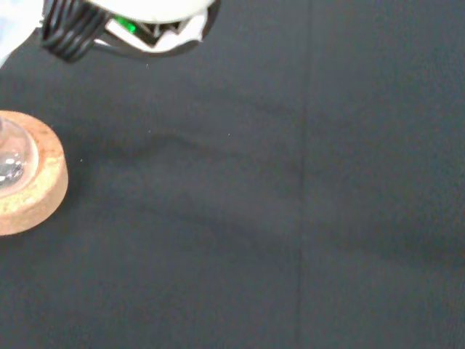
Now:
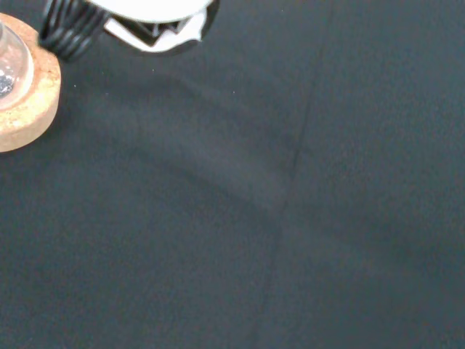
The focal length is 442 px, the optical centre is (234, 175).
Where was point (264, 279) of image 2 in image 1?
[293, 304]
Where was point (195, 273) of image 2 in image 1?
[221, 310]
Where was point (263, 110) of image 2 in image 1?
[260, 144]
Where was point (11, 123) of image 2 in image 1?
[25, 202]
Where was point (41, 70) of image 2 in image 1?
[45, 150]
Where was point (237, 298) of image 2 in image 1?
[269, 328]
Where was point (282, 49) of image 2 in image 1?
[267, 86]
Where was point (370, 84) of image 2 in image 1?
[361, 99]
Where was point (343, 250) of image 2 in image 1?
[369, 261]
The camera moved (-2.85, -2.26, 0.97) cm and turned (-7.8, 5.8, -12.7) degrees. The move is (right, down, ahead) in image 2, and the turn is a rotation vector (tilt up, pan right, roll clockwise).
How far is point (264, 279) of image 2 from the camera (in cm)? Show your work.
Match in image 1: (293, 304)
Lens distortion: small
Corrected for the turn = (293, 304) rotated by (7.8, -5.8, 12.7) degrees = (225, 245)
Shift in x = 225 - 264 = -39 px
Pixels from centre = 225 - 234 = -9 px
Depth = (focal length × move right - pixels from centre × move ahead) / shift = (442 × (-2.85) - (-9) × 0.97) / (-39) = (-1259.7 - (-8.73)) / (-39) = -1250.97 / (-39) = 32.1 cm
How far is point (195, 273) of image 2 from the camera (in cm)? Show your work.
Match in image 1: (221, 310)
Lens distortion: small
Corrected for the turn = (221, 310) rotated by (7.8, -5.8, 12.7) degrees = (155, 237)
Shift in x = 155 - 195 = -40 px
Pixels from centre = 155 - 234 = -79 px
Depth = (focal length × move right - pixels from centre × move ahead) / shift = (442 × (-2.85) - (-79) × 0.97) / (-40) = (-1259.7 - (-76.63)) / (-40) = -1183.07 / (-40) = 29.6 cm
